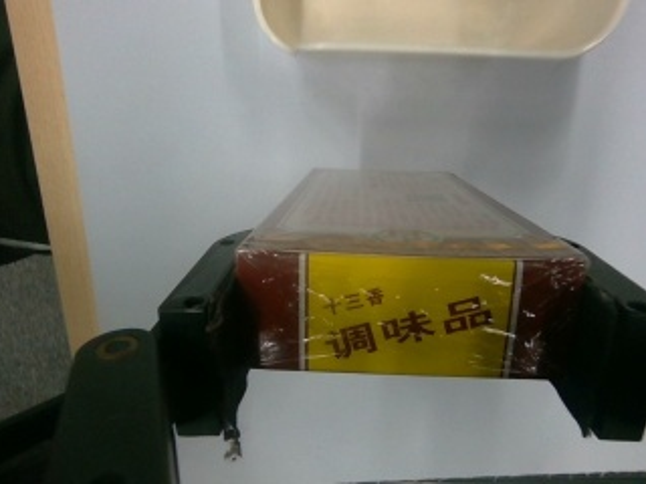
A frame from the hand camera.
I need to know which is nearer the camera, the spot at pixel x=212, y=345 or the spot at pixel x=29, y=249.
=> the spot at pixel x=212, y=345
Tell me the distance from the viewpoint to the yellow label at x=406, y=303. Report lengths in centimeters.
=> That's 6.9 centimetres.
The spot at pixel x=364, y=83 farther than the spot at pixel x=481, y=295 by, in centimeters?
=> The spot at pixel x=364, y=83 is farther by 18.4 centimetres.
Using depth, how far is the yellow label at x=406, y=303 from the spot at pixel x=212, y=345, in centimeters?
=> Around 3.1 centimetres, point to point.
